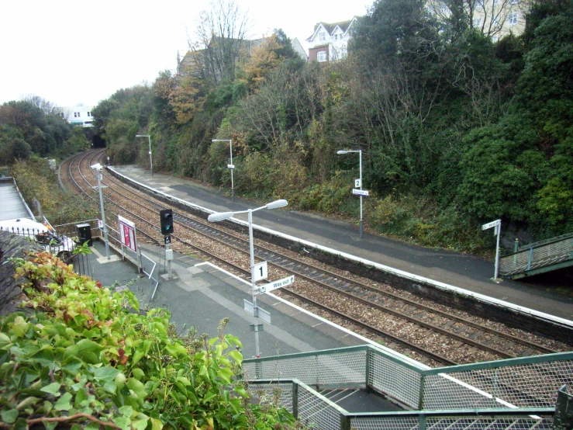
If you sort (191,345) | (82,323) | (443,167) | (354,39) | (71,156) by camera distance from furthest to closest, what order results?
(71,156), (354,39), (443,167), (191,345), (82,323)

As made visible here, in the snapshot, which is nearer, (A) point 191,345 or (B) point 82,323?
(B) point 82,323

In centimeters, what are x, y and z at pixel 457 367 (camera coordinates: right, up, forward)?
(220, -197, 530)

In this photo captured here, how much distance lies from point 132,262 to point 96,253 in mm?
2589

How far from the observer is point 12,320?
2.51 meters

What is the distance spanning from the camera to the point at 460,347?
1080 centimetres

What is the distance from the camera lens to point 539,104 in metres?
17.0

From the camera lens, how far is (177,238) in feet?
73.0

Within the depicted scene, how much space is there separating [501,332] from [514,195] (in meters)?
7.11

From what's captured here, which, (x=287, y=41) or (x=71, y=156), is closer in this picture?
(x=287, y=41)

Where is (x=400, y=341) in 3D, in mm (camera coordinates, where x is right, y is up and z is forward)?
(3075, -3420, 11086)

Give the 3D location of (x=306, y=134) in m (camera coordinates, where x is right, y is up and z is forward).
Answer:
(1.39, 5.55, 28.42)

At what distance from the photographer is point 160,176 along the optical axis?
4325cm

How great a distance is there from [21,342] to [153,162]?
47301 mm

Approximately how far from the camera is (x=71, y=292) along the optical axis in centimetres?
334

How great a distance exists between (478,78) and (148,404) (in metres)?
22.2

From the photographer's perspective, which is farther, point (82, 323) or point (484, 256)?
point (484, 256)

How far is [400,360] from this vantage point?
6098mm

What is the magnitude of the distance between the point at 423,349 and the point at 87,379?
390 inches

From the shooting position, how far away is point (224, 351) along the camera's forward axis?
30.2 feet

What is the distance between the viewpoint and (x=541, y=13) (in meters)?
19.0

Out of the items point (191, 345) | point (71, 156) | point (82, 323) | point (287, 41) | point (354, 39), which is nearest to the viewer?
point (82, 323)

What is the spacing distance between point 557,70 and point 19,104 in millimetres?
57680
